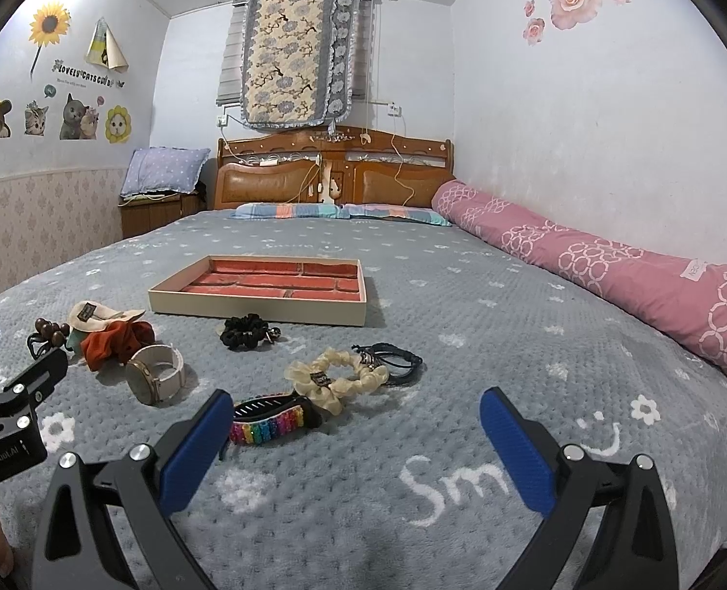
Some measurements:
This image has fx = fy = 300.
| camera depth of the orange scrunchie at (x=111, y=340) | 8.9 in |
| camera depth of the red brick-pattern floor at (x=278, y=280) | 21.7 in |
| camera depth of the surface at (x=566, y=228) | 36.3 in |
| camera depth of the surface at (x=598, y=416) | 8.2 in |
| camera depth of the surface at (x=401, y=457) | 7.4 in |
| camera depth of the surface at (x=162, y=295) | 14.5 in |
